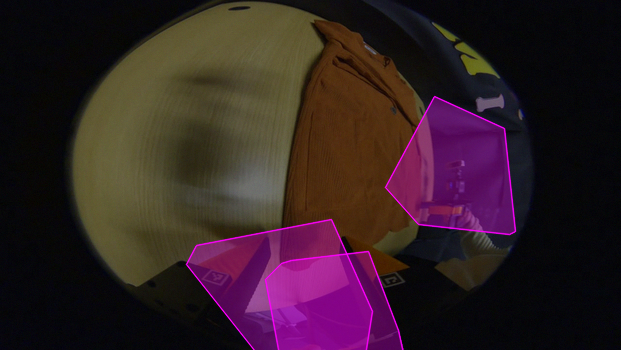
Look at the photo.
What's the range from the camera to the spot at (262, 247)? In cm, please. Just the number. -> 11.9
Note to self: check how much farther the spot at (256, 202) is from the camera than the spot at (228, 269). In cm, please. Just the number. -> 6.6
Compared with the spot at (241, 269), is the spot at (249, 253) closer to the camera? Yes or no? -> No.
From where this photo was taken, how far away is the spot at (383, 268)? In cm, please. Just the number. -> 7.8
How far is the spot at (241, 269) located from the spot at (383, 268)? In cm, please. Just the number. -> 9.3
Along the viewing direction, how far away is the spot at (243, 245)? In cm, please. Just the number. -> 11.3
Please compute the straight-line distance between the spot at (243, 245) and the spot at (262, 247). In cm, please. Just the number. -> 1.7
